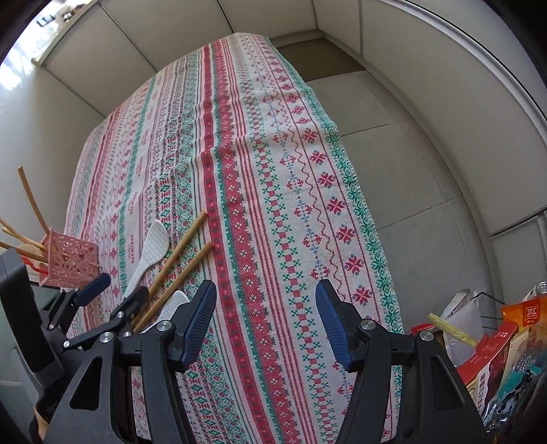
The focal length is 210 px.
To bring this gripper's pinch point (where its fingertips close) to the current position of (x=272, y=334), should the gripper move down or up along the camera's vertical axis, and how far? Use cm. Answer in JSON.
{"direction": "down", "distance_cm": 6.1}

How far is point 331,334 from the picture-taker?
86mm

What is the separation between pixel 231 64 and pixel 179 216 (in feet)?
1.031

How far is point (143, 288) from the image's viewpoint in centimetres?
18.1

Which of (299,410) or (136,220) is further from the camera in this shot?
(136,220)

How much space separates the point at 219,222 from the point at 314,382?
0.625 ft

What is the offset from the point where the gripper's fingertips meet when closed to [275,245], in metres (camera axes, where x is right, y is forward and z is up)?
(0.006, 0.070, 0.023)

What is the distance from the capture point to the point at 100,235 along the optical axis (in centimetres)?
27.8

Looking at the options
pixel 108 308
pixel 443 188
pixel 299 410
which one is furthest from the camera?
pixel 443 188

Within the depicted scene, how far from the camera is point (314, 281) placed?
0.597 feet

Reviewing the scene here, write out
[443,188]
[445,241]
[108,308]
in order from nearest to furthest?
[108,308], [445,241], [443,188]

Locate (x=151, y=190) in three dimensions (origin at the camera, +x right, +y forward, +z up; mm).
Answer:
(-161, 258, 56)

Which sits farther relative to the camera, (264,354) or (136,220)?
(136,220)

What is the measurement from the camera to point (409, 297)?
1.363ft

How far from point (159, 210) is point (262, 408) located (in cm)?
26.8

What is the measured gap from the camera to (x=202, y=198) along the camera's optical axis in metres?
0.233

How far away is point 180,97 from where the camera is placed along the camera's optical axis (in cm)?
31.5

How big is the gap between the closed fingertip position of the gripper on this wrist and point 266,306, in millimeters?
68

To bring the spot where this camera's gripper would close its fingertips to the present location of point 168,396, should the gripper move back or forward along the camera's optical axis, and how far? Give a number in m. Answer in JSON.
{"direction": "back", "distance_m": 0.087}

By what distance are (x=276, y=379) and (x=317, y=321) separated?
7.3 cm

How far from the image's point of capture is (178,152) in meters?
0.272

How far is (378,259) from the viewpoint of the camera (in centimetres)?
17.1

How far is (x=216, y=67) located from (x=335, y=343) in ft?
1.521

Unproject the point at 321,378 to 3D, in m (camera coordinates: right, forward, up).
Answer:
(0.051, 0.157, -0.139)

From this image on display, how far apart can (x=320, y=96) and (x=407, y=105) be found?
0.312m

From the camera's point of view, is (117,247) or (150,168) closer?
(117,247)

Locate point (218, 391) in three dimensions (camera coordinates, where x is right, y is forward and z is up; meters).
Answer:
(-0.053, 0.175, -0.176)
